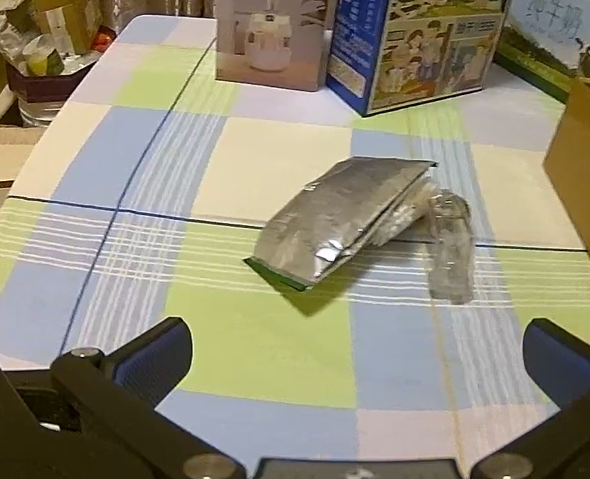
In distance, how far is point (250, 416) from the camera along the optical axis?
335mm

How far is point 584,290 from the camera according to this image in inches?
17.12

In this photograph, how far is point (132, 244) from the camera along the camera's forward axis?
1.440 feet

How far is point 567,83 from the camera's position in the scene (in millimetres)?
673

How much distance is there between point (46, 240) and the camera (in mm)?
431

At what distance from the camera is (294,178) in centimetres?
52.0

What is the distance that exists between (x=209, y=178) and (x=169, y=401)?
0.803 ft

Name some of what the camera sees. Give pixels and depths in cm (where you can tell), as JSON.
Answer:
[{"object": "crumpled silver foil pouch", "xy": [346, 215], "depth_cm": 41.7}, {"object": "white humidifier box", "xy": [274, 8], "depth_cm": 56.1}, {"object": "clear plastic packet", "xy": [449, 256]}]

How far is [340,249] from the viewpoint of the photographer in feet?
1.31

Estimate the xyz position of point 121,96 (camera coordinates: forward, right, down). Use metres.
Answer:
(0.599, -0.223, -0.176)

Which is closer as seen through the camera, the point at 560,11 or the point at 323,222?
the point at 323,222

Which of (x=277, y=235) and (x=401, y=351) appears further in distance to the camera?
(x=277, y=235)

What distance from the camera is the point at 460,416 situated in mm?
342

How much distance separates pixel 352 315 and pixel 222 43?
0.39 metres

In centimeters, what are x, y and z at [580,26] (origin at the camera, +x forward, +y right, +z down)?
(61.2, 41.5, -31.2)

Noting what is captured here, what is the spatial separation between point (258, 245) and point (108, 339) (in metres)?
0.15

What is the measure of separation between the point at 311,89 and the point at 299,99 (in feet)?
0.08

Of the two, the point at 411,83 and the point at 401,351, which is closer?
the point at 401,351
